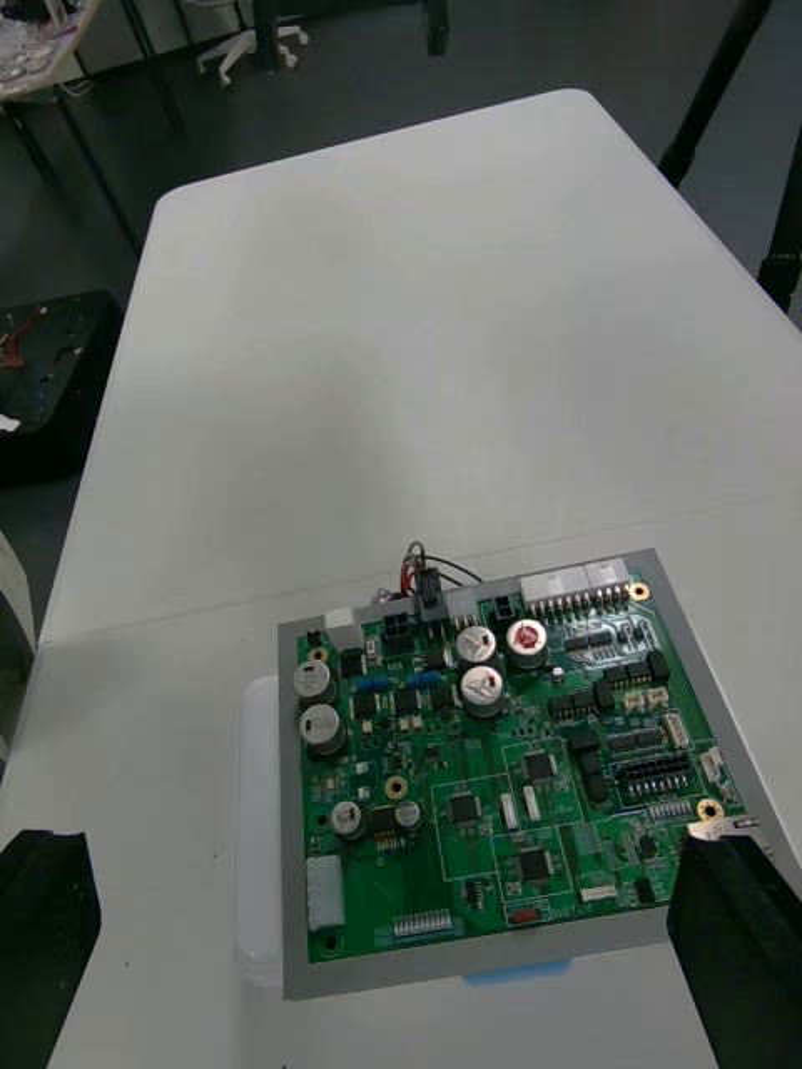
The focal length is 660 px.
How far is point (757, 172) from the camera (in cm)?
224.9
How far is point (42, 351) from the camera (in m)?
1.924
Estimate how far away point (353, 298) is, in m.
0.779
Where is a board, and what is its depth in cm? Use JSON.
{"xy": [597, 774], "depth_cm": 26.1}
